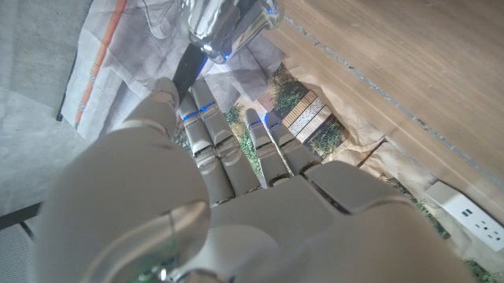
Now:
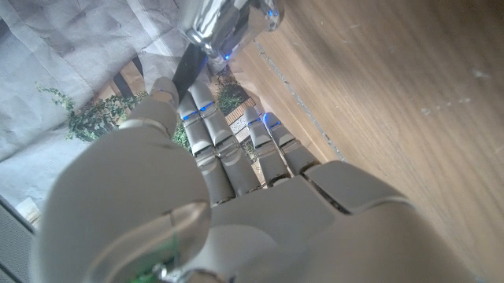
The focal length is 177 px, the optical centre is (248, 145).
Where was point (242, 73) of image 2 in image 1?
[298, 67]
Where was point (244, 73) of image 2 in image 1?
[300, 67]
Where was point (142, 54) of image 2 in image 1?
[207, 77]
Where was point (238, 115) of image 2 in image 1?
[299, 112]
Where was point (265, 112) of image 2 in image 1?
[331, 101]
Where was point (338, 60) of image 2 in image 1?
[421, 29]
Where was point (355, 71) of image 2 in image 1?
[454, 37]
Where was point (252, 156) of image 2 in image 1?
[321, 153]
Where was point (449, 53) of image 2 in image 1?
out of view
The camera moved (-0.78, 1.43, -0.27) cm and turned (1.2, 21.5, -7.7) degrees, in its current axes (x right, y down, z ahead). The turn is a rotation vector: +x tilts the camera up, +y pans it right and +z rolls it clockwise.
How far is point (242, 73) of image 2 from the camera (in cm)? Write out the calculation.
Match in image 1: (298, 67)
Lens distortion: small, but non-square pixels can throw off triangulation
Estimated depth ≈ 54.1 cm
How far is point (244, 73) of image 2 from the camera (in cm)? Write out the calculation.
Match in image 1: (300, 67)
Lens distortion: small, but non-square pixels can throw off triangulation
Estimated depth ≈ 54.1 cm
